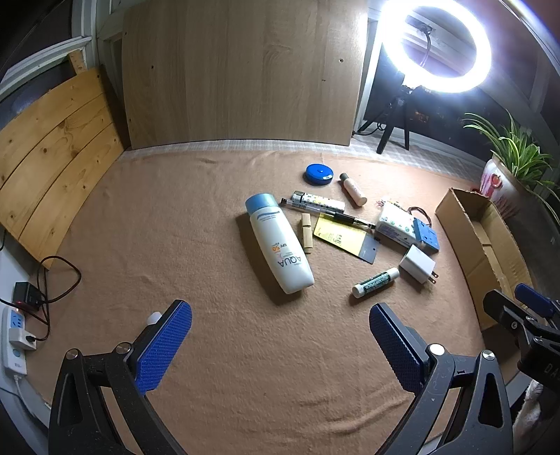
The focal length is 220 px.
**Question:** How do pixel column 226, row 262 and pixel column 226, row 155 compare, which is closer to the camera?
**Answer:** Pixel column 226, row 262

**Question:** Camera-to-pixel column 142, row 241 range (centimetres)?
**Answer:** Around 27cm

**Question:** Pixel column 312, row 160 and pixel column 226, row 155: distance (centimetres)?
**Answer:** Around 17cm

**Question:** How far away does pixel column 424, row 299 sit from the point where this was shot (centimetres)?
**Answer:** Around 24cm

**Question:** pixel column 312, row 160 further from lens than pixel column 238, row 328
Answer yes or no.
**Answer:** Yes

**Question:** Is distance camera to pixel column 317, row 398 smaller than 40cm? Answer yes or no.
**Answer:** Yes

